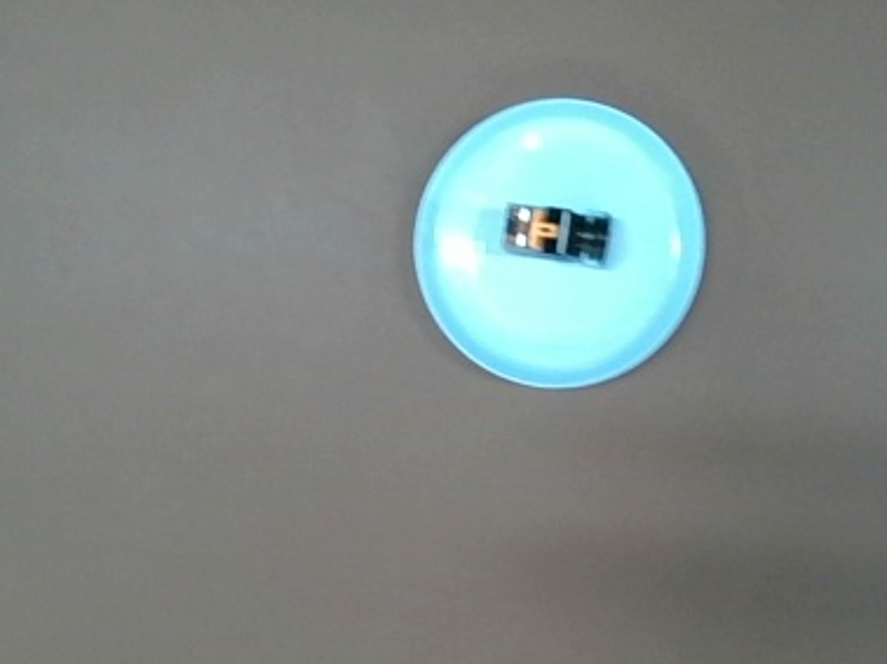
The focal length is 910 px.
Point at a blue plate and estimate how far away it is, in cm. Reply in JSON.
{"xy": [545, 322], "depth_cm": 61.1}
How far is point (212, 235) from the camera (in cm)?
63.3
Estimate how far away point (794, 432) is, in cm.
60.8
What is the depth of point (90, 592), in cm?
67.3
